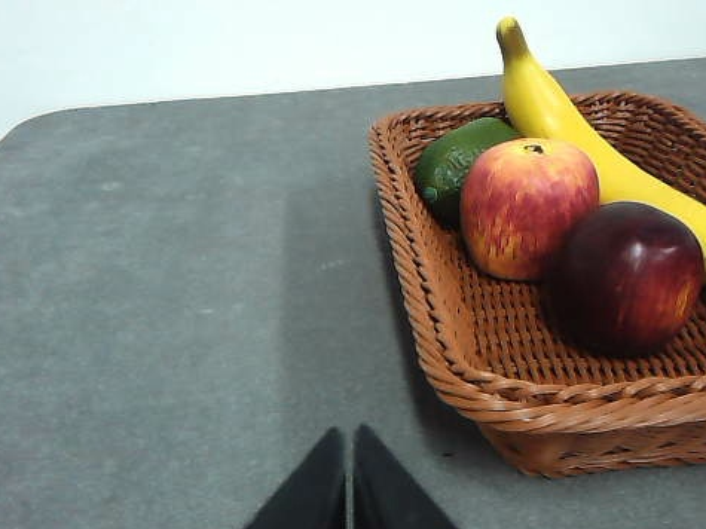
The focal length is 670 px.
- Compute the depth of the spot at pixel (506, 104) in camera coordinates. (in cm) Round it. Reply in plain English.
- It's roughly 43 cm from the lens.
- Estimate how far from the lens the spot at pixel (312, 113) is. (in cm) Round it. Reply in plain English.
- Estimated at 66 cm.
- Looking at this photo, would you say the spot at pixel (489, 51) is nearer to the camera than the spot at pixel (28, 346)? Reply YES or NO.
- NO.
- As seen in the photo, which lies farther from the camera: the spot at pixel (382, 367) or the spot at pixel (37, 124)? Reply in plain English.
- My answer is the spot at pixel (37, 124).
